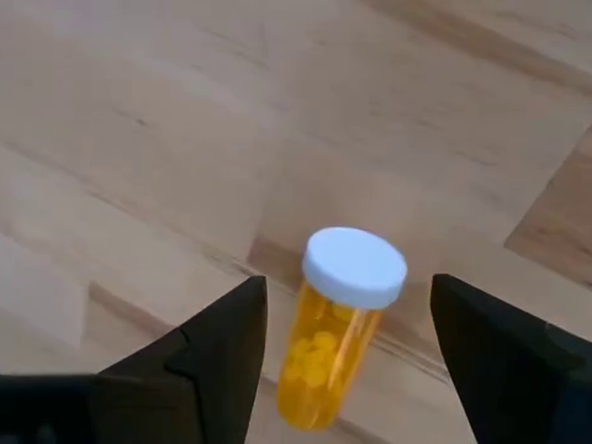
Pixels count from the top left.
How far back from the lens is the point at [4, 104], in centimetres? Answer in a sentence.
The point at [4, 104] lies at roughly 14 centimetres from the camera.
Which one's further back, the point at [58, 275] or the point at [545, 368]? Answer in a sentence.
Between the point at [58, 275] and the point at [545, 368], the greater distance from the camera belongs to the point at [58, 275].
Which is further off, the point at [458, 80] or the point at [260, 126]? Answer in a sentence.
For the point at [458, 80] versus the point at [260, 126], the deeper object is the point at [260, 126].
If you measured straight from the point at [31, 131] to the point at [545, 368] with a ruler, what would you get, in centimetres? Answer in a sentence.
In the real scene, the point at [31, 131] and the point at [545, 368] are separated by 16 centimetres, point to point.
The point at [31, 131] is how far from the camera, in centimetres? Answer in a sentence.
Along the camera's viewing axis, the point at [31, 131] is 14 centimetres out.
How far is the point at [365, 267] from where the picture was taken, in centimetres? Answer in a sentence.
Relative to the camera, the point at [365, 267] sits at a depth of 10 centimetres.
